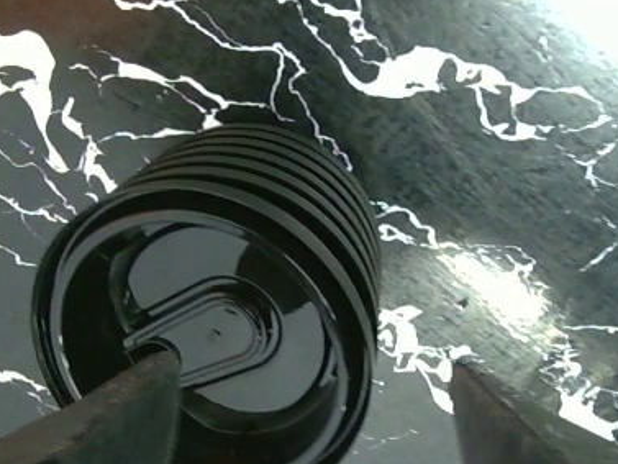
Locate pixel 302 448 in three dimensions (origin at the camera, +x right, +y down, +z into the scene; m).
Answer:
(-0.002, 0.057, 0.163)

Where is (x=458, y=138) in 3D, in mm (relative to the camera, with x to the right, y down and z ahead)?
(51, -32, 222)

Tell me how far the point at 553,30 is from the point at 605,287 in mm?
93

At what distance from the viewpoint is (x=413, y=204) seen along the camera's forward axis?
0.758ft

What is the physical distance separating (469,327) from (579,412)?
0.191ft

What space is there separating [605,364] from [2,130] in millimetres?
245

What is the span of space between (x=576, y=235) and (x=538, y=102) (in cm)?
4.9

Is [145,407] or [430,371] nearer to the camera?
[145,407]

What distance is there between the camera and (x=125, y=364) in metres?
0.181

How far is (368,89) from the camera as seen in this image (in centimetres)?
22.2

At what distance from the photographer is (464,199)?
0.228 metres

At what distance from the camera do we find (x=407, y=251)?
0.236 m

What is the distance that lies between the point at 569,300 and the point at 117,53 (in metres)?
0.185

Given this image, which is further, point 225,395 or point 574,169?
point 574,169

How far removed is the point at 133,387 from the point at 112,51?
150 millimetres

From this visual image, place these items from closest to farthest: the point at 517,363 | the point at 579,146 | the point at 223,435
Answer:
the point at 223,435
the point at 579,146
the point at 517,363

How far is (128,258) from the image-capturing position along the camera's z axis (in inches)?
6.69

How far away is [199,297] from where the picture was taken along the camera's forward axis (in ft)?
0.560

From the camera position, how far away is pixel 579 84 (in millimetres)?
212

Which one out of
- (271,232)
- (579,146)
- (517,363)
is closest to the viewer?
(271,232)

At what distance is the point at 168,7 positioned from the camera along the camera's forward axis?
0.732 ft

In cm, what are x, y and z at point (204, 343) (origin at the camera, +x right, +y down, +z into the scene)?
(-2.9, 3.1, 17.6)
